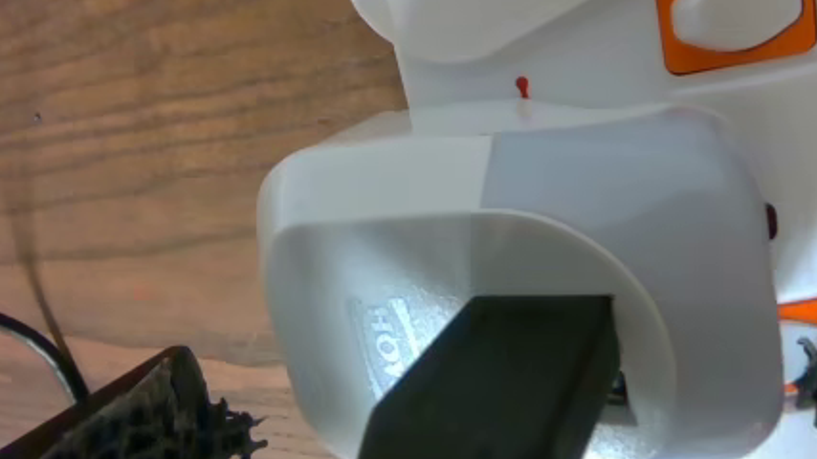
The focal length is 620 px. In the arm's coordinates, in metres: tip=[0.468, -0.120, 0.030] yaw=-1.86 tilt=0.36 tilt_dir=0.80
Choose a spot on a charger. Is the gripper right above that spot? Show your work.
Charger: at (492, 404)
Where the gripper would land: (561, 261)
Error right in the image: about 0.013 m (as if seen from straight overhead; perspective puts the point's pixel left of the landing spot)
Error up in the image: about 0.025 m (as if seen from straight overhead; perspective puts the point's pixel below the landing spot)
Image right, in the arm's axes = (cos(yaw), sin(yaw)) = (cos(-1.86), sin(-1.86)) = (-0.285, -0.958)
Image up, in the arm's axes = (-sin(yaw), cos(yaw)) = (0.958, -0.285)
Move = error right * image right + error up * image up = 0.013 * (-0.285, -0.958) + 0.025 * (0.958, -0.285) = (0.020, -0.020) m
Goal = tip + move = (0.468, -0.120) + (0.020, -0.020) = (0.488, -0.140) m
Distance to move = sqrt(0.020^2 + (-0.020)^2) = 0.028 m
Lined up (within 0.02 m)? 0.028 >= 0.02, so no
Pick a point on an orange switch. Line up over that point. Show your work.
Orange switch: at (737, 6)
Where the gripper would land: (561, 261)
Error right in the image: about 0.030 m
Error up in the image: about 0.056 m
Image right, in the arm's axes = (cos(yaw), sin(yaw)) = (cos(-1.86), sin(-1.86)) = (-0.285, -0.958)
Image up, in the arm's axes = (-sin(yaw), cos(yaw)) = (0.958, -0.285)
Move = error right * image right + error up * image up = 0.030 * (-0.285, -0.958) + 0.056 * (0.958, -0.285) = (0.045, -0.045) m
Goal = tip + move = (0.468, -0.120) + (0.045, -0.045) = (0.513, -0.165) m
Distance to move = sqrt(0.045^2 + (-0.045)^2) = 0.064 m
Lined up already (within 0.02 m)? 0.064 >= 0.02, so no
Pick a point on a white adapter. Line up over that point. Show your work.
White adapter: at (521, 270)
Where the gripper would land: (561, 261)
Error right in the image: about 0.008 m (as if seen from straight overhead; perspective puts the point's pixel left of the landing spot)
Error up in the image: about 0.028 m
Image right, in the arm's axes = (cos(yaw), sin(yaw)) = (cos(-1.86), sin(-1.86)) = (-0.285, -0.958)
Image up, in the arm's axes = (-sin(yaw), cos(yaw)) = (0.958, -0.285)
Move = error right * image right + error up * image up = 0.008 * (-0.285, -0.958) + 0.028 * (0.958, -0.285) = (0.025, -0.016) m
Goal = tip + move = (0.468, -0.120) + (0.025, -0.016) = (0.493, -0.136) m
Distance to move = sqrt(0.025^2 + (-0.016)^2) = 0.030 m
Lined up already (within 0.02 m)? 0.030 >= 0.02, so no
